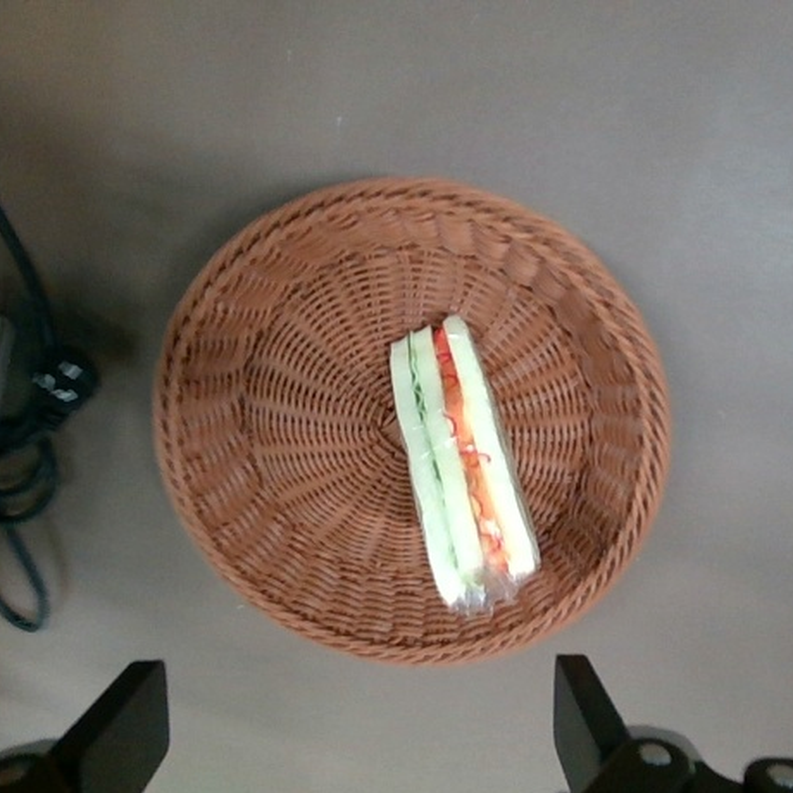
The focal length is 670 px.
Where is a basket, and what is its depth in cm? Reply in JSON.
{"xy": [261, 485], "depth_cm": 43.0}
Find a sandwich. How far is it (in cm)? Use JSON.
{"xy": [459, 468], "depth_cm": 32.8}
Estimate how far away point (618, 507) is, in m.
0.385
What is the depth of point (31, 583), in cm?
47.8
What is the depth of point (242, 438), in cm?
42.0
